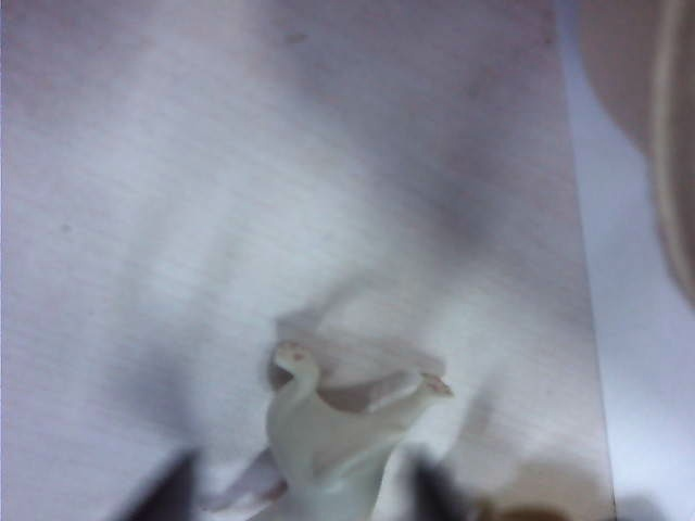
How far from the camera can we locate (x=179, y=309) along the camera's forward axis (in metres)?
0.091

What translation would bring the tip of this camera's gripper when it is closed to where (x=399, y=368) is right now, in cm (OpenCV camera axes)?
(1.8, -1.4, 0.6)

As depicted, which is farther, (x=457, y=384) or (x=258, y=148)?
(x=457, y=384)

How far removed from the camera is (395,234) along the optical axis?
0.293 feet

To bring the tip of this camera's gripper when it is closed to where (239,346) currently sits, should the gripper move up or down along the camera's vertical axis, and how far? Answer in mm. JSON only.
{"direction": "up", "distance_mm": 20}

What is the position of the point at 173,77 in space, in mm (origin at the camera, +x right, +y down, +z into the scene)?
(-27, -27, 75)

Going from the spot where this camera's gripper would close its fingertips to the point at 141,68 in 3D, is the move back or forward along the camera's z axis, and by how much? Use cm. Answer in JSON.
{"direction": "back", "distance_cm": 2.2}

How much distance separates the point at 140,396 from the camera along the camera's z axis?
98 mm

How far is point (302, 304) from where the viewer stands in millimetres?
94

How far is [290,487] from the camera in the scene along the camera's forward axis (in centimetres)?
9.7

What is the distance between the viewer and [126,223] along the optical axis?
0.274 ft

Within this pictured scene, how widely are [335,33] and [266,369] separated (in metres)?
0.063

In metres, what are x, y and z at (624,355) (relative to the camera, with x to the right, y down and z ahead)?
(0.058, 0.021, 0.107)

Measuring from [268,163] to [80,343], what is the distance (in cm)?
4.9

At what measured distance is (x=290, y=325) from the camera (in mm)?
95

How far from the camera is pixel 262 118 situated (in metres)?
0.079

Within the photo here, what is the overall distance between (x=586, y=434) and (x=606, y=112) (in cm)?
7.4

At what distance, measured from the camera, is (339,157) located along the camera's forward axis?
0.082 meters

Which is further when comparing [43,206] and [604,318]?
[604,318]

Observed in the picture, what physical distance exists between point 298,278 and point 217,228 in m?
0.017

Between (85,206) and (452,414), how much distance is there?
8.3cm

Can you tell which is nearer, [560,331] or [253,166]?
[253,166]

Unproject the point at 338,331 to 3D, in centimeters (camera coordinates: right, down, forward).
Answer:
(-0.3, 1.4, 9.7)

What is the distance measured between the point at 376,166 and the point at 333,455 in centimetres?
5.3

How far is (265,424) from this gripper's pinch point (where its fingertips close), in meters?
0.010
